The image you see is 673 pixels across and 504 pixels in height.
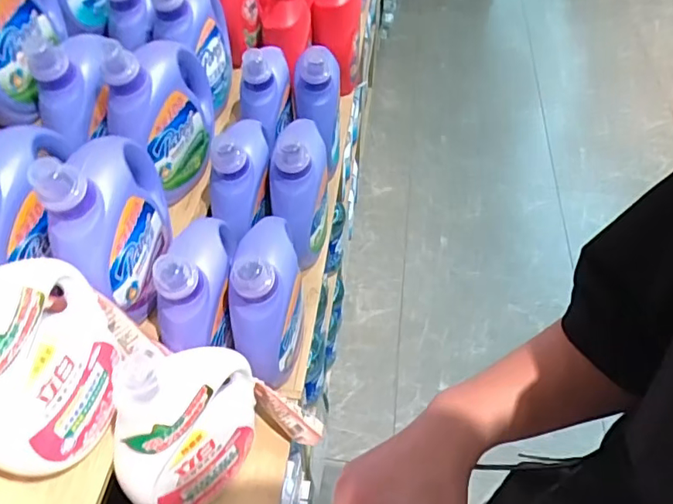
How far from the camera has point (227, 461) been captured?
29.54 inches

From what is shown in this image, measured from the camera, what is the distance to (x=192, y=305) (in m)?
0.749

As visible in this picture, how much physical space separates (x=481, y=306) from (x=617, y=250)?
1673mm

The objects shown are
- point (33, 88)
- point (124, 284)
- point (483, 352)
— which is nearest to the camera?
point (124, 284)

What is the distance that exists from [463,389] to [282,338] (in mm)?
434

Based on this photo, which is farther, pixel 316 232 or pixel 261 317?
pixel 316 232

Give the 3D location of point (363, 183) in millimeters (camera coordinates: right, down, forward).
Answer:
(124, -310, 2482)

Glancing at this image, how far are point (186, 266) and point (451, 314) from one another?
1.399 meters

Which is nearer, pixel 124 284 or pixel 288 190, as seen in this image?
pixel 124 284

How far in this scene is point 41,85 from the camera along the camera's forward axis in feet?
2.832

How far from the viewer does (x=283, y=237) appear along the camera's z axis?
0.842 metres

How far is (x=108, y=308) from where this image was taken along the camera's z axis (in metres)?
0.718

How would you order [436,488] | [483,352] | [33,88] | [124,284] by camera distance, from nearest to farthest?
[436,488] < [124,284] < [33,88] < [483,352]

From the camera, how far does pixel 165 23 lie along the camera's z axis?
1.033 metres

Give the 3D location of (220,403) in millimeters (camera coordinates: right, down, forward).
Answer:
(-148, 193, 697)

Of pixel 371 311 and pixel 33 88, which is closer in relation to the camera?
pixel 33 88

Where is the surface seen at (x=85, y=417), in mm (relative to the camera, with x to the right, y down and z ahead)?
(-308, 203, 672)

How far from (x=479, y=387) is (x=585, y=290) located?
10.9 cm

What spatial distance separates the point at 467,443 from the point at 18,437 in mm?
489

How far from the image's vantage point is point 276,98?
1.135 m

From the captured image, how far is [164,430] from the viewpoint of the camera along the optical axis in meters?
0.599

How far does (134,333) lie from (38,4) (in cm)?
59.8

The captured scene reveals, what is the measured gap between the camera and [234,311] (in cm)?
76.3
